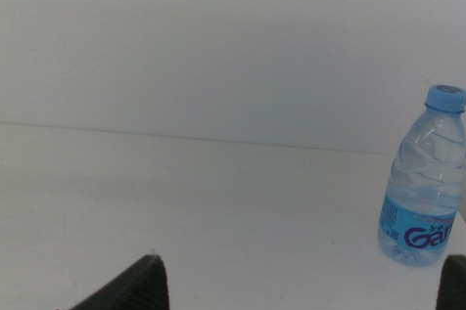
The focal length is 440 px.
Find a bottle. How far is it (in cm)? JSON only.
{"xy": [424, 185], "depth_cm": 37.2}
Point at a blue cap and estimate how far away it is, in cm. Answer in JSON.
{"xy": [446, 100], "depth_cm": 34.1}
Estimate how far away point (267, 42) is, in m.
0.567
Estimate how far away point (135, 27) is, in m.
0.566
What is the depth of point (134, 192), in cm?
49.7
